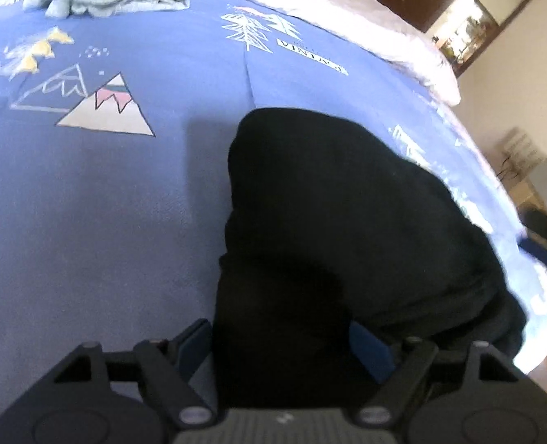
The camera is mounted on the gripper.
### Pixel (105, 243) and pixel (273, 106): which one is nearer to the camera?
pixel (105, 243)

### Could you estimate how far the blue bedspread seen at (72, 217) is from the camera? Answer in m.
0.168 m

